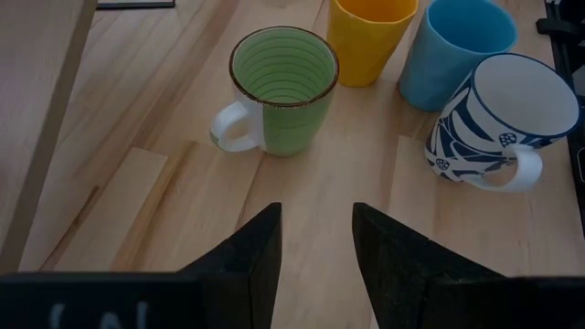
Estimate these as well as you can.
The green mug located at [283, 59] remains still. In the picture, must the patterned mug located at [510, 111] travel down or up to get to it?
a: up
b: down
a: up
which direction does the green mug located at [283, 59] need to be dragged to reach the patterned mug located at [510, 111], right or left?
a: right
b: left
a: right
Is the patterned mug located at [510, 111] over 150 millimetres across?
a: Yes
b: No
b: No
